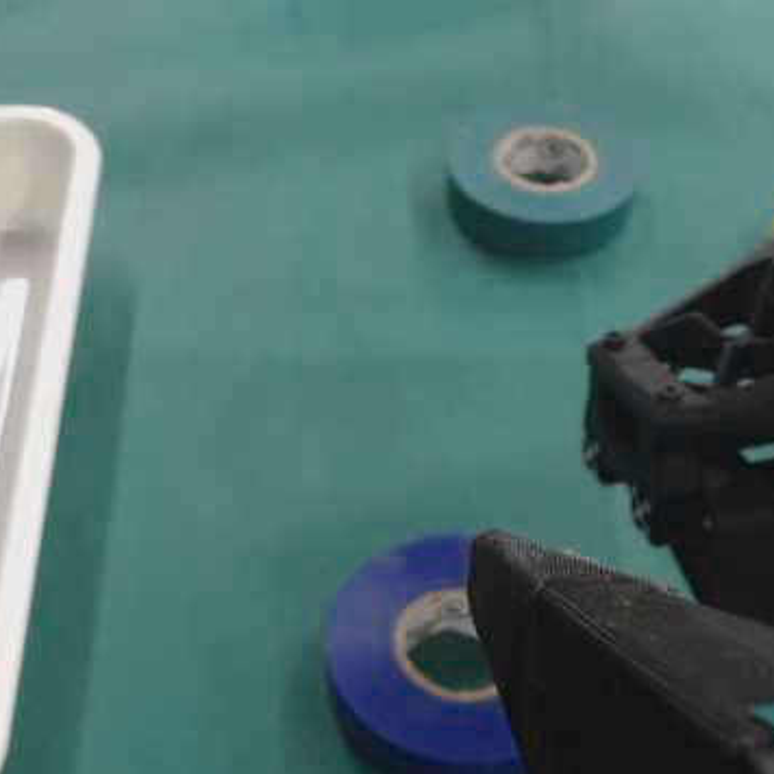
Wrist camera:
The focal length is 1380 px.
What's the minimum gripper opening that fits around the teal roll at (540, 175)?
Probably around 6.7cm.
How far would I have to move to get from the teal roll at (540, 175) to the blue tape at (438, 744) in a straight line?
I'd say 25.4cm.
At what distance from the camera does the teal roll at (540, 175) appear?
Close to 52.4cm.
